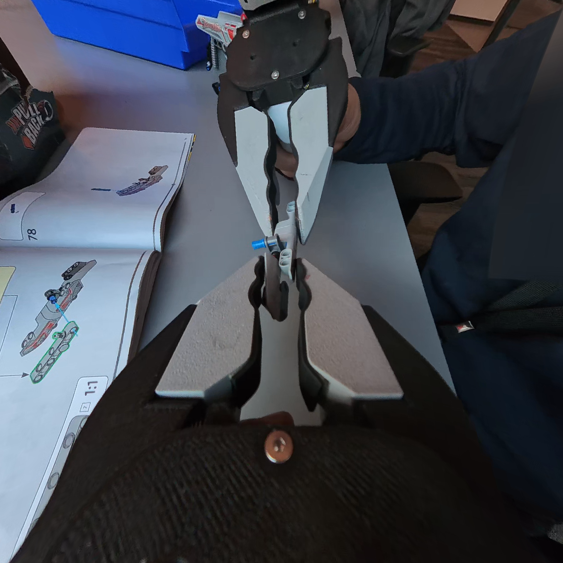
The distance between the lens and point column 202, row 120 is 322 mm.
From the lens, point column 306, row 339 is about 79 mm away.
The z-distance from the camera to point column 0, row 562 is 104 mm.
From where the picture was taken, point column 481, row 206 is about 248 mm away.
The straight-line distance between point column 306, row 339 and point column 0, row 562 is 170 mm.
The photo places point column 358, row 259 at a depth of 223 mm.
